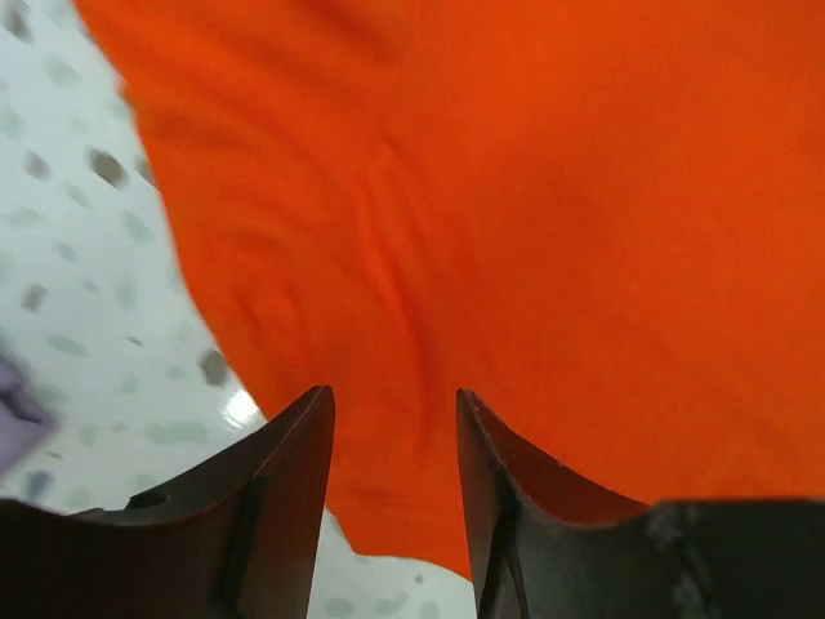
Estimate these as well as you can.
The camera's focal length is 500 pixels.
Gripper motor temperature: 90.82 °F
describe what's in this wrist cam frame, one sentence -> A large orange cloth lies on a white speckled surface, with two black gripper fingers at the bottom and part of a purple-grey object at the left edge.
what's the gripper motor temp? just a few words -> 90.82 °F
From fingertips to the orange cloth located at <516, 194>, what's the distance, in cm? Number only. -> 14.6
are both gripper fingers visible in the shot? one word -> Yes
